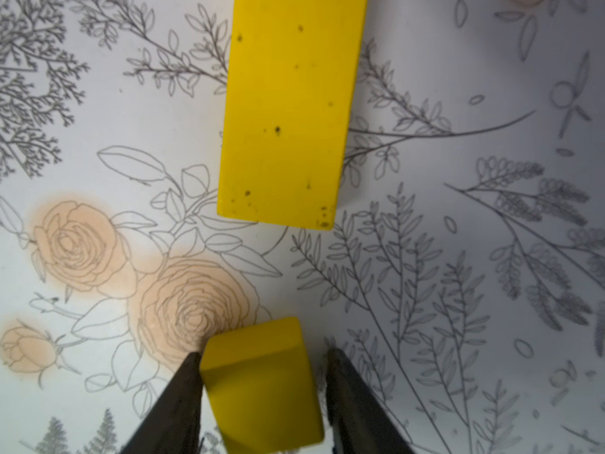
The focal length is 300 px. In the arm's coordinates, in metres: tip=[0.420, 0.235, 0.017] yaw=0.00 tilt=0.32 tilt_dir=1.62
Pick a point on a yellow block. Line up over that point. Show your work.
Yellow block: pixel (260, 389)
Spot straight below the gripper: (263, 368)
Offset right in the picture ~ 0.000 m
Offset up in the picture ~ 0.002 m
Picture right, in the arm's axes = (cos(yaw), sin(yaw)) = (cos(0.00), sin(0.00)) = (1.000, 0.000)
Picture up, in the arm's axes = (-sin(yaw), cos(yaw)) = (0.000, 1.000)
Move = offset right * picture right + offset up * picture up = 0.000 * (1.000, 0.000) + 0.002 * (0.000, 1.000) = (0.000, 0.002) m
Target = tip + move = (0.420, 0.235) + (0.000, 0.002) = (0.420, 0.237) m
Length of the move = sqrt(0.000**2 + 0.002**2) = 0.002 m
Already lined up (within 0.02 m)? 0.002 < 0.02, so yes
